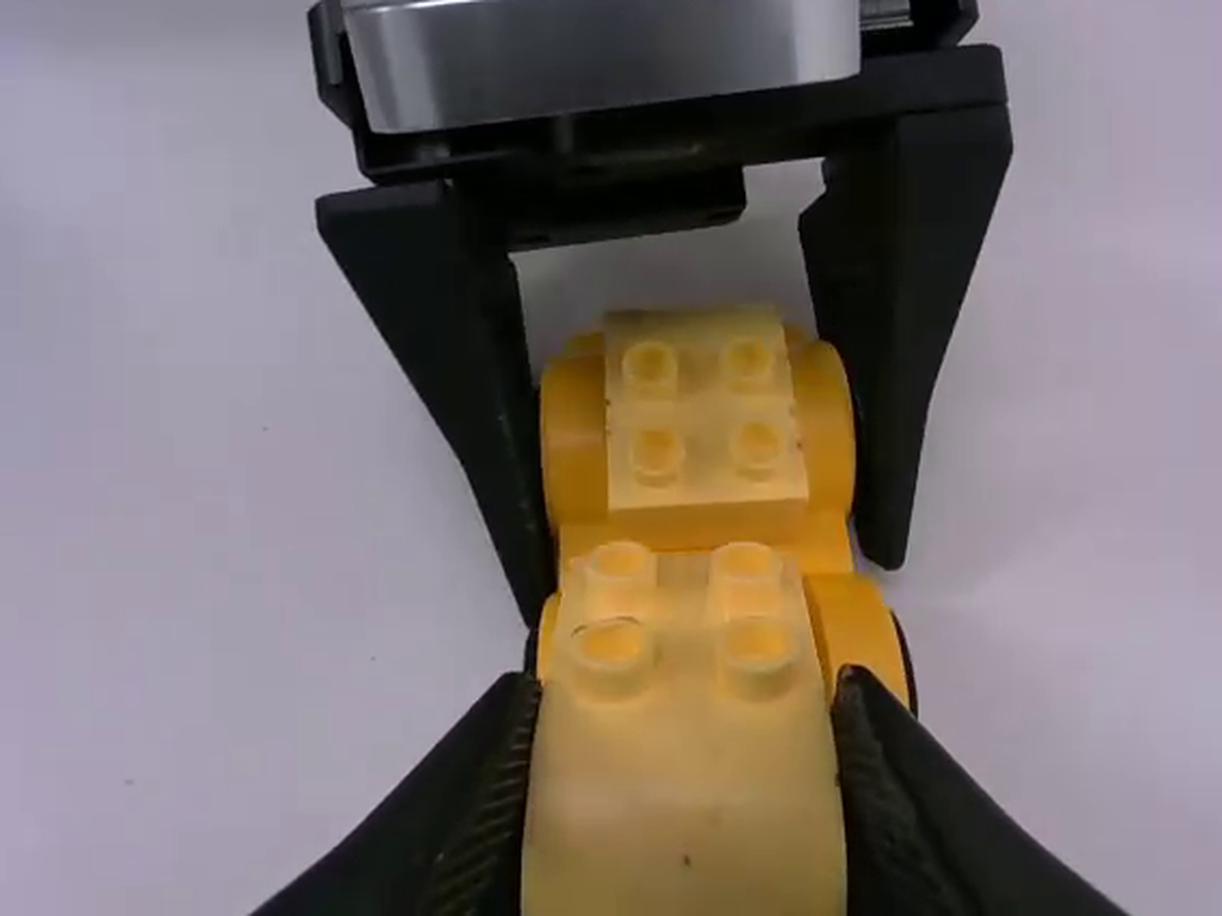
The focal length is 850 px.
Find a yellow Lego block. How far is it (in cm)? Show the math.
Location: (684, 792)
Edge pixels: (537, 728), (830, 728)
Size in the image = 830 - 537 = 293 px
Actual size ≈ 3.1 cm
Distance = focal length * actual size / size in the image = 850 * 3.1 / 293 = 9.0 cm
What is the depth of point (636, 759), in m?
0.085
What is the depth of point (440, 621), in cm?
16.2
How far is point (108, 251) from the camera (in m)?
0.210
